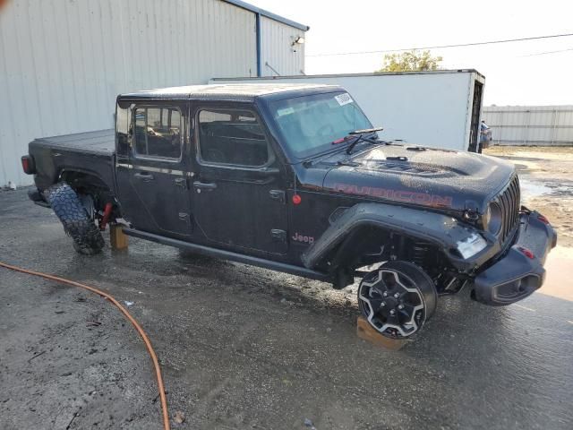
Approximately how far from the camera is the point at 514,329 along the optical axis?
3584mm

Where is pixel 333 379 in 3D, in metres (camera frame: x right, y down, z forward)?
(0.31, 1.09, 2.94)

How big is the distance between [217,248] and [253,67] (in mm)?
13329

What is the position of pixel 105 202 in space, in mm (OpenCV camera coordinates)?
(-2174, -145, 5336)

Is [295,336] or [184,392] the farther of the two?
[295,336]

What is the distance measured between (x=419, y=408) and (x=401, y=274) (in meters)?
0.82

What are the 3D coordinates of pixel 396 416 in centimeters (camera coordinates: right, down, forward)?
(64, 117, 260)

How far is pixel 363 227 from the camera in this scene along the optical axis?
119 inches

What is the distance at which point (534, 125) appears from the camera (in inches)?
890

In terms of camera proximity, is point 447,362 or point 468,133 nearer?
point 447,362

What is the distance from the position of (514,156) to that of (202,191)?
16371 mm

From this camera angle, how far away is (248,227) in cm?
376

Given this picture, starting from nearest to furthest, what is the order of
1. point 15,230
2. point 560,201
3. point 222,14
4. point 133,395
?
point 133,395 → point 15,230 → point 560,201 → point 222,14

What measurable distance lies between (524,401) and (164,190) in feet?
10.8

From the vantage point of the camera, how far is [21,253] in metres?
5.38

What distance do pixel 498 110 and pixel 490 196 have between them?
76.6 feet

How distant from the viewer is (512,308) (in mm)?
3959

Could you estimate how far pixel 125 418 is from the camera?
101 inches

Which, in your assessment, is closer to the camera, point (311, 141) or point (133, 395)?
point (133, 395)

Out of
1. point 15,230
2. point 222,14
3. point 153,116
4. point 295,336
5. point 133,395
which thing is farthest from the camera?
point 222,14

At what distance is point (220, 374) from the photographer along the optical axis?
3016 mm

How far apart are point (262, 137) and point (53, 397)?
228cm

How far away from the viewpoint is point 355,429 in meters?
2.49
